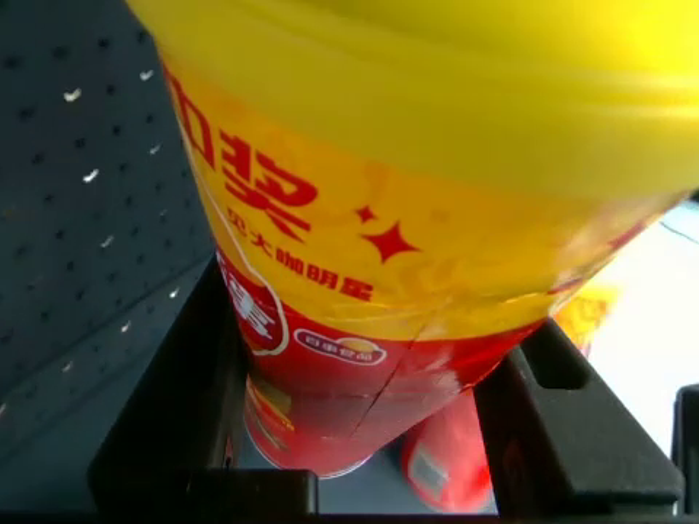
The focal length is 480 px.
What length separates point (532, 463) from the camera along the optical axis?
0.076 m

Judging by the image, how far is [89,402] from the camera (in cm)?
31.6

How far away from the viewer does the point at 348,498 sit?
0.979 feet

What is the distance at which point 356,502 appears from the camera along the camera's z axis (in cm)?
29.7

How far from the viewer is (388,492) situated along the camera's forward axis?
304 millimetres

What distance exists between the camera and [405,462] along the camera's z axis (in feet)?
1.007

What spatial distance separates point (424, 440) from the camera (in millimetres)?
282
